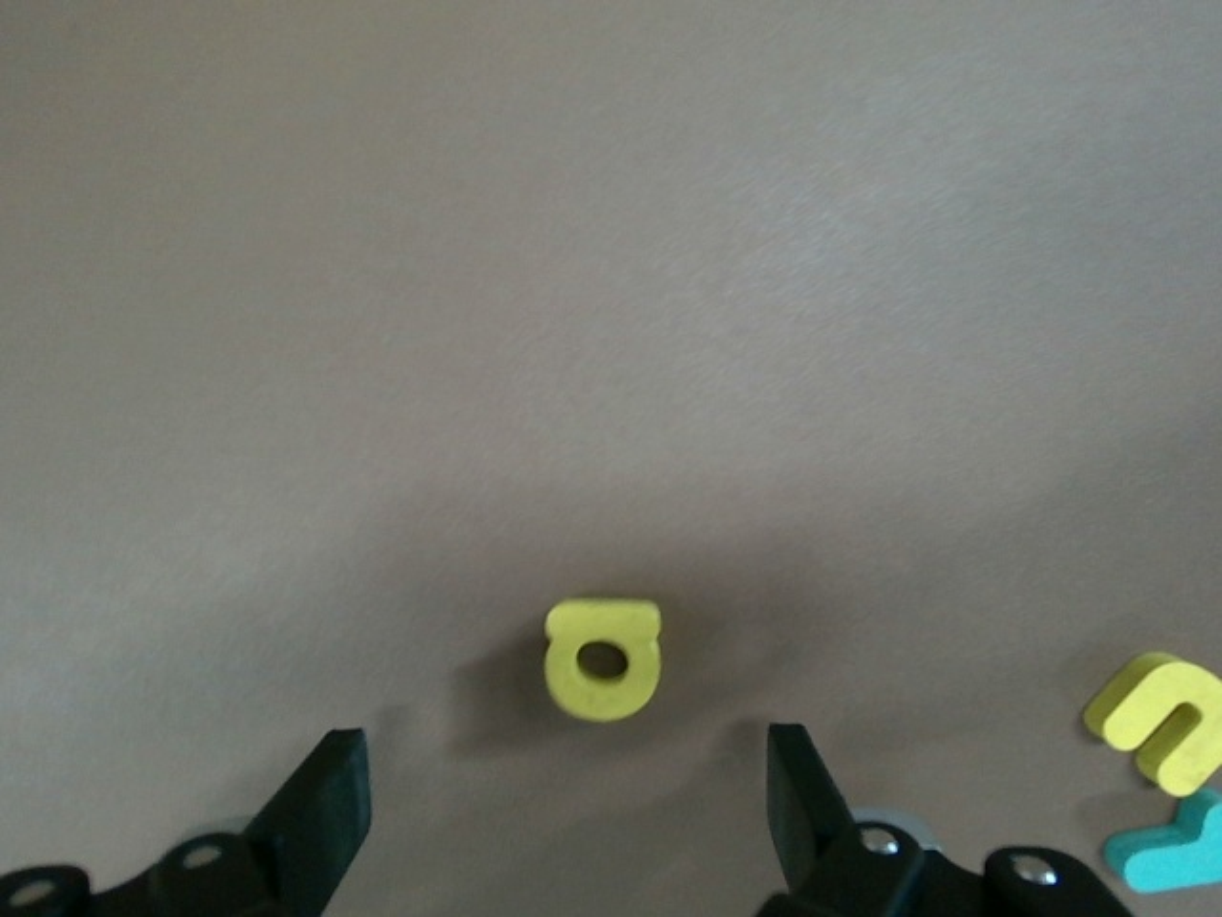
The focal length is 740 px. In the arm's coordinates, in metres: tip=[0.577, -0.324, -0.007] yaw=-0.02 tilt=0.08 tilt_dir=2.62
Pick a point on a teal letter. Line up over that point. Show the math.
Teal letter: pixel (1177, 854)
Going straight down, the gripper lands at: (571, 744)
Error right in the image ≈ 0.126 m
Error up in the image ≈ -0.019 m
Image right, in the arm's axes = (cos(yaw), sin(yaw)) = (cos(-0.02), sin(-0.02)) = (1.000, -0.020)
Image up, in the arm's axes = (-sin(yaw), cos(yaw)) = (0.020, 1.000)
Move = error right * image right + error up * image up = 0.126 * (1.000, -0.020) + (-0.019) * (0.020, 1.000) = (0.126, -0.022) m
New position = tip + move = (0.577, -0.324) + (0.126, -0.022) = (0.703, -0.346) m
Distance to move = sqrt(0.126^2 + (-0.022)^2) = 0.128 m
Already lined up (within 0.02 m)? 0.128 >= 0.02, so no
